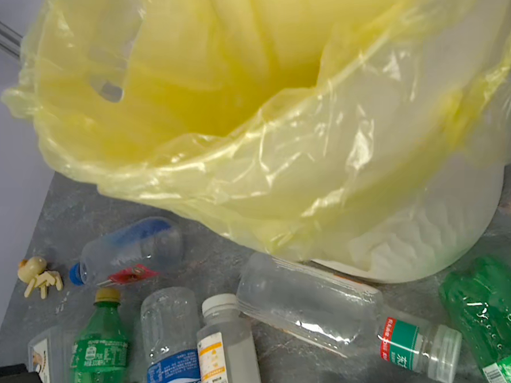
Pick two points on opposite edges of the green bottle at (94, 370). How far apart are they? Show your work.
Physical size ≈ 6.4 cm
Opposite edges: (70, 364), (123, 379)
Apparent size = sqrt((123 - 70)^2 + (379 - 364)^2) = 55 px
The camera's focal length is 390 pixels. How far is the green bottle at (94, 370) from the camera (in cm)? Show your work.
Depth = focal length * physical size / apparent size = 390 * 6.4 / 55 = 45.4 cm
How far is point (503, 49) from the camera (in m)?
0.144
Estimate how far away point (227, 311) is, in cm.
41.8
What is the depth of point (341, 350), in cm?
36.7
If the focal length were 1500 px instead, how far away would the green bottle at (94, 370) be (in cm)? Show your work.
Depth = focal length * physical size / apparent size = 1500 * 6.4 / 55 = 174.5 cm
